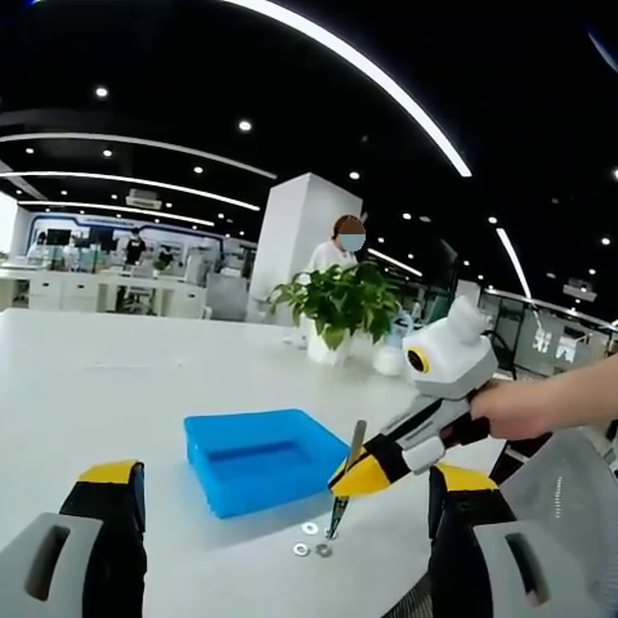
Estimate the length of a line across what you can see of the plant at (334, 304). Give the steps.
Real size ≈ 23.0 cm
Opposite edges: (328, 269), (342, 343)
Size in the image = √((342 - 328)² + (343 - 269)²) = 75 px
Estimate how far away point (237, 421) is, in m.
0.32
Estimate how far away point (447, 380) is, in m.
0.19
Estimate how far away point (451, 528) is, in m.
0.06
